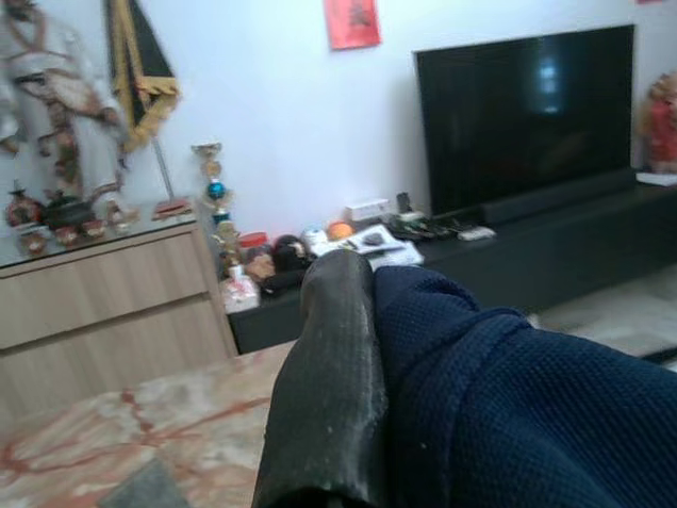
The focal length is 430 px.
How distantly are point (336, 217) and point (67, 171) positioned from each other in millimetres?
878

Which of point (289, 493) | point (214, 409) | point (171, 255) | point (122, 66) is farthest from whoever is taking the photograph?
point (122, 66)

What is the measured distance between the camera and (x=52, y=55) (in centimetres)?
111.9

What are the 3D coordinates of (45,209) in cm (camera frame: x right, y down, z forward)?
(-65.0, -9.9, 94.1)

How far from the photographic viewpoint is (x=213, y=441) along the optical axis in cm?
45.5

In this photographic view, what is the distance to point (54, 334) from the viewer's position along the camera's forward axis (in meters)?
0.902

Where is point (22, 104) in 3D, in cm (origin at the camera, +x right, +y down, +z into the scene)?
(-82.9, -39.2, 111.9)

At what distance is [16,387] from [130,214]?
0.468 meters

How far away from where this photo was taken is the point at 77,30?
1194 millimetres

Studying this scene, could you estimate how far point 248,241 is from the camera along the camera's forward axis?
1.348 meters

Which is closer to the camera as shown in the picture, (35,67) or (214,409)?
(214,409)

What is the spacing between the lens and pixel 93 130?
1144 mm

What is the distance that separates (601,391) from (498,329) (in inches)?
0.67

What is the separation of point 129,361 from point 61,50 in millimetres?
848

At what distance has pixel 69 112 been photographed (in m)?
1.124

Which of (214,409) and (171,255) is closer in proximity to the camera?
(214,409)

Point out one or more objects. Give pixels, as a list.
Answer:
- navy fabric [509, 415]

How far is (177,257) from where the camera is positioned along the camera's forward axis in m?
0.940
